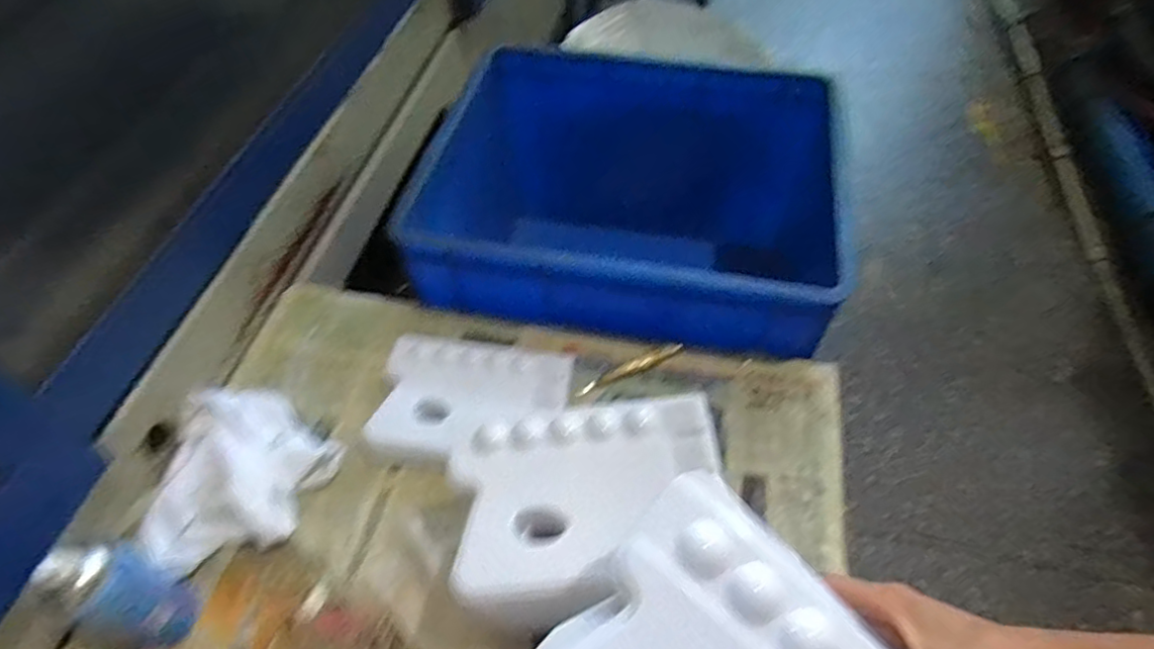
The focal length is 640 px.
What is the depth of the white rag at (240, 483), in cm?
74.6
